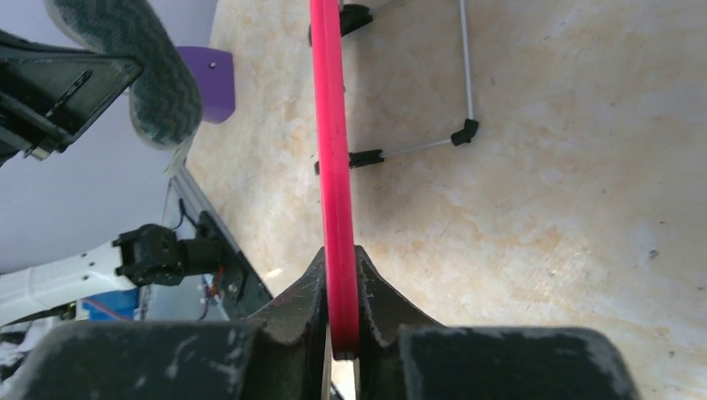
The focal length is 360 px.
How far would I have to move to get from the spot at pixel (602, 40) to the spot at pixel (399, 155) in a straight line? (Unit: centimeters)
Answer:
17.5
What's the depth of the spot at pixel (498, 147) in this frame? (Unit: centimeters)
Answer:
27.4
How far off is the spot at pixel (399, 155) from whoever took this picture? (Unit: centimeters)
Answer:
34.6
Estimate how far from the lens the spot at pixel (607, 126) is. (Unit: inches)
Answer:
8.8
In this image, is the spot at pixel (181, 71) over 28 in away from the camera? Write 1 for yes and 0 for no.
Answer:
0
